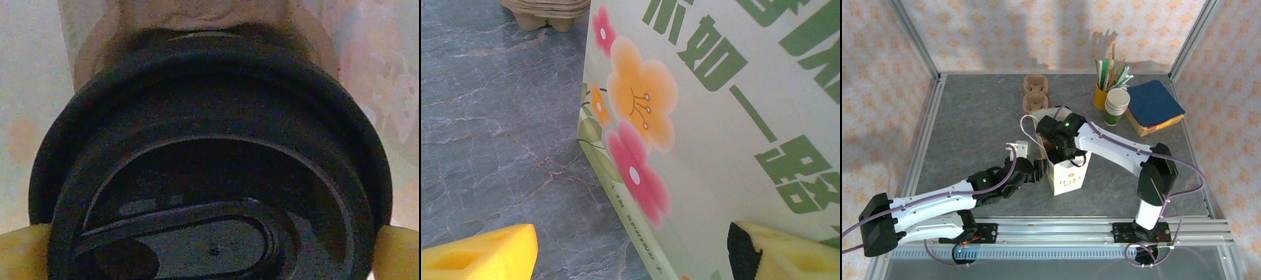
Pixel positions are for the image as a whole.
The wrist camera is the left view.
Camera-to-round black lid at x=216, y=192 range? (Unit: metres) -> 0.08
